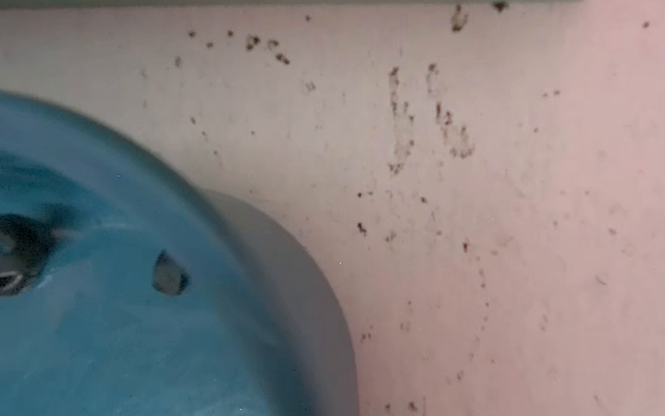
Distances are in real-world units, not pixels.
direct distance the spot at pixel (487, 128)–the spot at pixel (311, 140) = 4 centimeters.
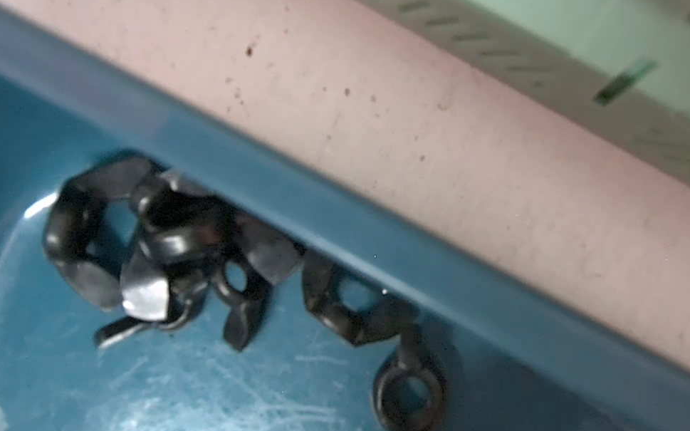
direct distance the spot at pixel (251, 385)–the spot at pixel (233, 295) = 2 centimeters.
